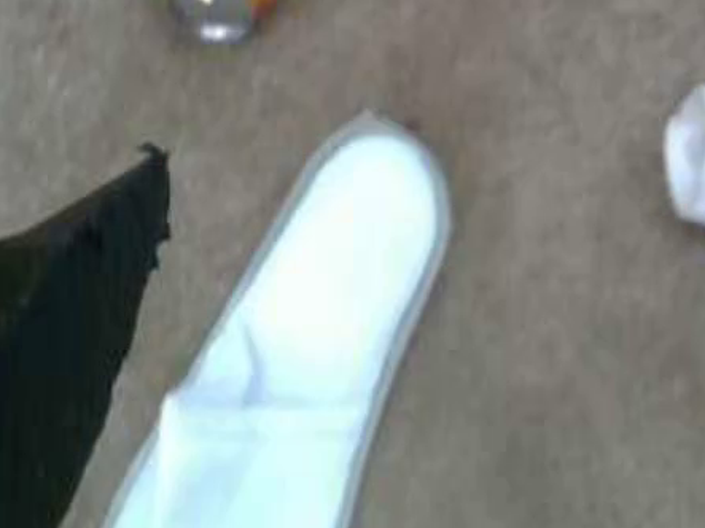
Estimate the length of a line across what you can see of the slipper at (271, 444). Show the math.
True size: about 9.9 cm
Edges: (161, 408), (360, 474)
Size in the image = sqrt((360 - 161)^2 + (474 - 408)^2) = 210 px
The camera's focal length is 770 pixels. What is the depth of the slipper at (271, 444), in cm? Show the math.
Distance = focal length * true size / size in the image = 770 * 9.9 / 210 = 36.3 cm
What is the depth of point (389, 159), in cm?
41.9
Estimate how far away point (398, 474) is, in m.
0.392
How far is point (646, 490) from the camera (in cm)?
38.7
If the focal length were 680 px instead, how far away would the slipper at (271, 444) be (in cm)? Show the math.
Distance = focal length * true size / size in the image = 680 * 9.9 / 210 = 32.1 cm
